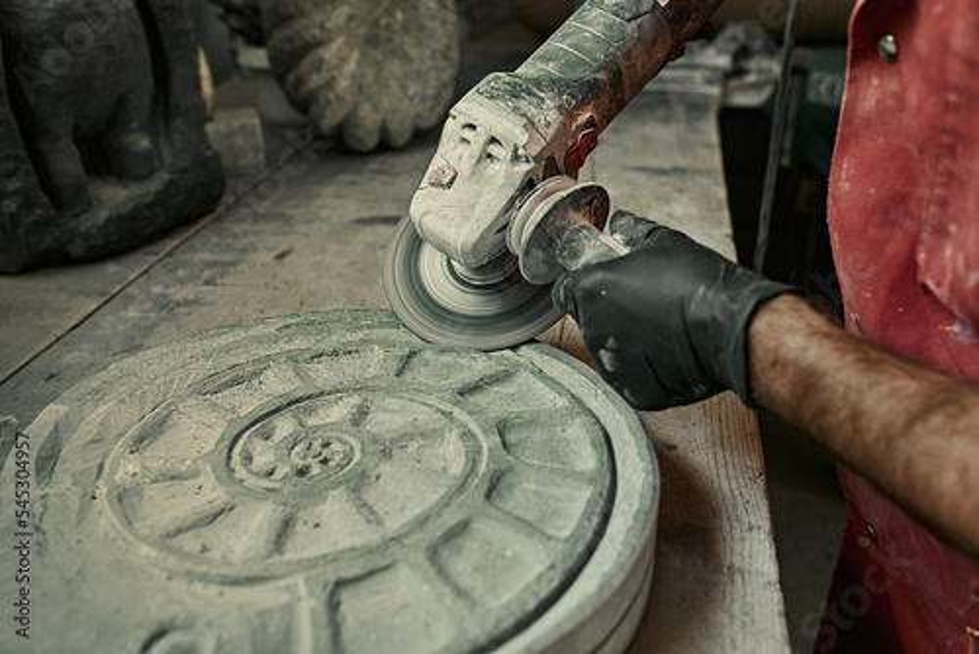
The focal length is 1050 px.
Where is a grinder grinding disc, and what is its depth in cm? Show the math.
Position in the image: (463, 296)
Edge pixels: (384, 269), (549, 326)
Span in the image = √((549 − 384)² + (326 − 269)²) = 175 px
Actual span ≈ 13.0 cm
Distance from the camera = focal length × actual span / span in the image = 1050 × 13.0 / 175 = 78.0 cm
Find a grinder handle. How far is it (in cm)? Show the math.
Position in the image: (586, 247)
Edge pixels: (557, 249), (627, 247)
Span in the image = √((627 − 557)² + (249 − 247)²) = 70 px
Actual span ≈ 4.6 cm
Distance from the camera = focal length × actual span / span in the image = 1050 × 4.6 / 70 = 69.0 cm
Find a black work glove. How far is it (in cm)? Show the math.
Position in the image: (664, 316)
Edge pixels: (572, 271), (746, 361)
Span in the image = √((746 − 572)² + (361 − 271)²) = 196 px
Actual span ≈ 11.9 cm
Distance from the camera = focal length × actual span / span in the image = 1050 × 11.9 / 196 = 63.8 cm
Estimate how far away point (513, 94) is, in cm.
73.2
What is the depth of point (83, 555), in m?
0.596
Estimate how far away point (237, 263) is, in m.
1.063
